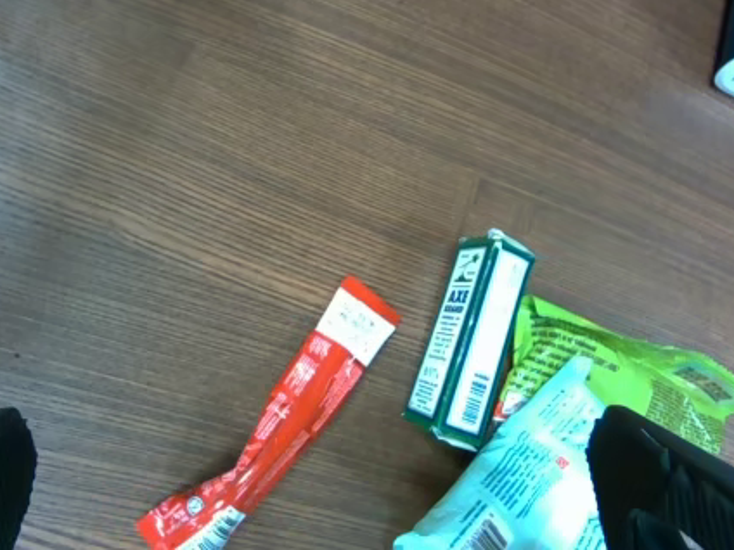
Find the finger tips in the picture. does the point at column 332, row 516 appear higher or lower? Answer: lower
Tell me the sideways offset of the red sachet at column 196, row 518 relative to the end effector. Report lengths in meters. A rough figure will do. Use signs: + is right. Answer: -0.05
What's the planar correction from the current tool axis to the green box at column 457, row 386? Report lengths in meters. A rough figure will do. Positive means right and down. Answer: 0.06, 0.10
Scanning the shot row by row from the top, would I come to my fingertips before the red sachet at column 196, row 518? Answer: yes
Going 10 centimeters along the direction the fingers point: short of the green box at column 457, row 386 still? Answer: yes
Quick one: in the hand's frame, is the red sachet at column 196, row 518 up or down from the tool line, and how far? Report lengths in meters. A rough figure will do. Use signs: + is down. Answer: 0.14
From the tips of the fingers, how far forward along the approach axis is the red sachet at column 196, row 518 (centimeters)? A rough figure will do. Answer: 9
